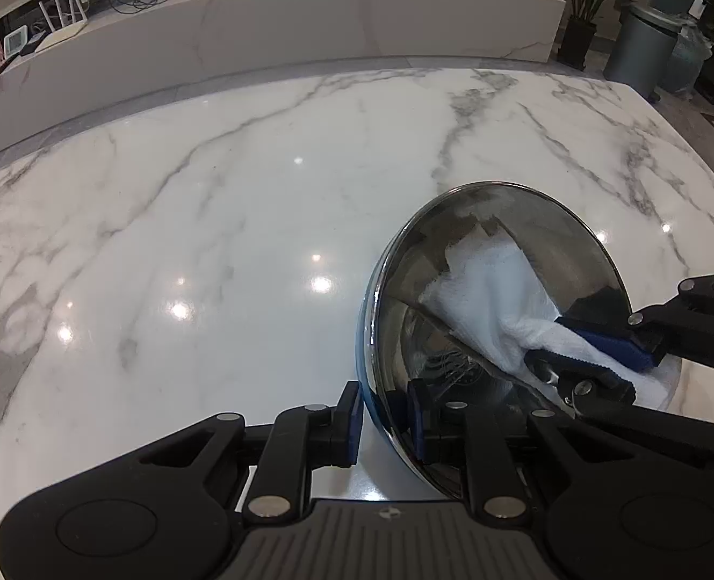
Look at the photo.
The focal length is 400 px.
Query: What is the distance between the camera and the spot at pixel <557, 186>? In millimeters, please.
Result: 299mm
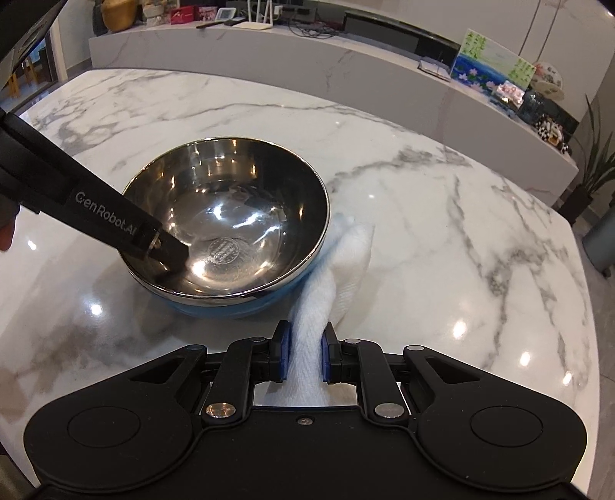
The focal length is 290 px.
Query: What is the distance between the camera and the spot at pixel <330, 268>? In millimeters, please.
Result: 152mm
